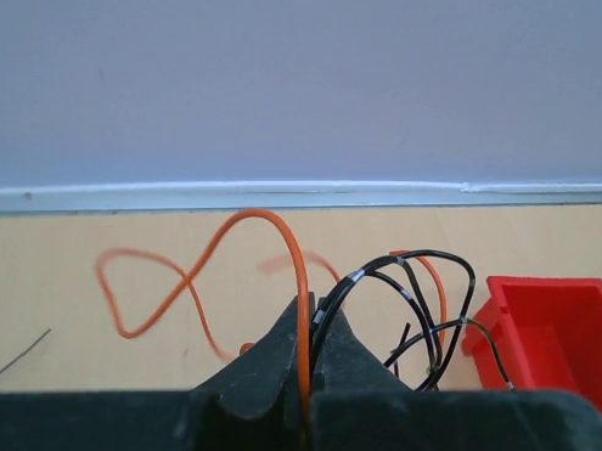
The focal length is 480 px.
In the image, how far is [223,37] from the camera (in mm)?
411

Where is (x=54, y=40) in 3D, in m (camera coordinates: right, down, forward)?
(-0.193, -0.145, 0.395)

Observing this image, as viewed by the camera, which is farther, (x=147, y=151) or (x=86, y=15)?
(x=147, y=151)

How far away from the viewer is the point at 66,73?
0.417 m

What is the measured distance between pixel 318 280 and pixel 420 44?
241mm

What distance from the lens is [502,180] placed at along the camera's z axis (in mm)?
609

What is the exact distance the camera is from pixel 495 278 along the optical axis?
1.309 feet

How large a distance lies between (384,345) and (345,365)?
358mm

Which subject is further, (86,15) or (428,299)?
(428,299)

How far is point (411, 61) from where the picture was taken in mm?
452

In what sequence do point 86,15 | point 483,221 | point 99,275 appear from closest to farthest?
point 86,15 → point 99,275 → point 483,221

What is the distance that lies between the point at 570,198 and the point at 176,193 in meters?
0.509

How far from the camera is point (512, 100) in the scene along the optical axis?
507mm

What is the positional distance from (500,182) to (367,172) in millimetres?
188

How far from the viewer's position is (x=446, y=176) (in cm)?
58.9

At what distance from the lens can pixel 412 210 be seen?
1.797ft

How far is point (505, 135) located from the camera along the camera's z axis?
0.547 m

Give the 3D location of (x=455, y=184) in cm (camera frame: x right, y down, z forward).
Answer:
(19.7, -5.2, 59.7)

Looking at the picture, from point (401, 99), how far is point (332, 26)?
11.2cm

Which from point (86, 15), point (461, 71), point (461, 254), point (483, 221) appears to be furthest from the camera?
point (483, 221)

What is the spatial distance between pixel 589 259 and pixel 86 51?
0.561m

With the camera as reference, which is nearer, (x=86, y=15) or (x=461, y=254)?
(x=86, y=15)

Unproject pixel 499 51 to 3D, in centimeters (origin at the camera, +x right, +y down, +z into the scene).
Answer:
(19.2, -16.8, 45.6)
